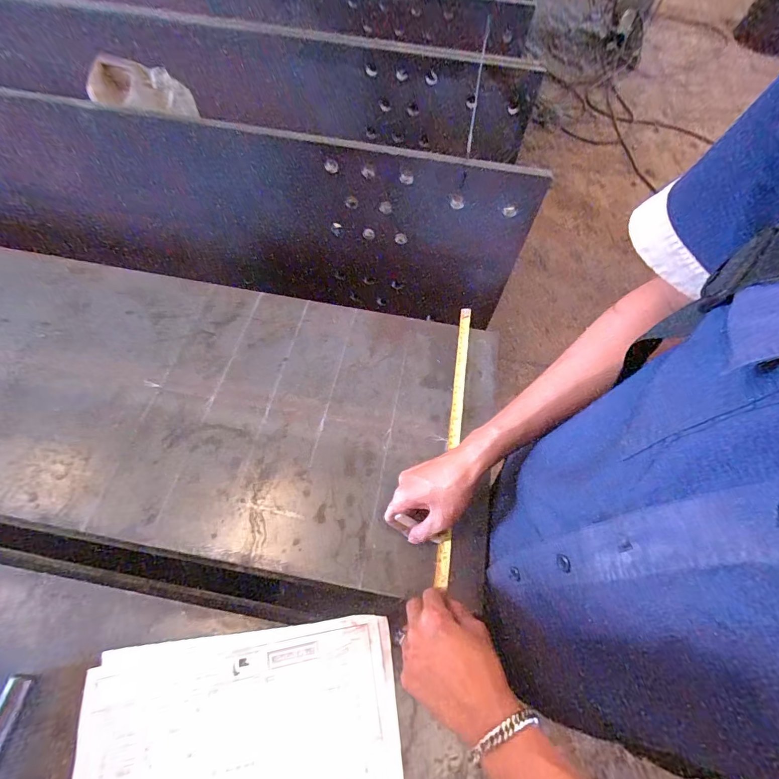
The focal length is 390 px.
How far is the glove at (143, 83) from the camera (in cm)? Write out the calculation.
Edges: (85, 83), (196, 105)
Real span ≈ 22.0 cm
Span in pixels = sqrt((196 - 85)^2 + (105 - 83)^2) = 113 px
Distance from the camera = focal length * real span / span in pixels = 390 * 22.0 / 113 = 75.9 cm
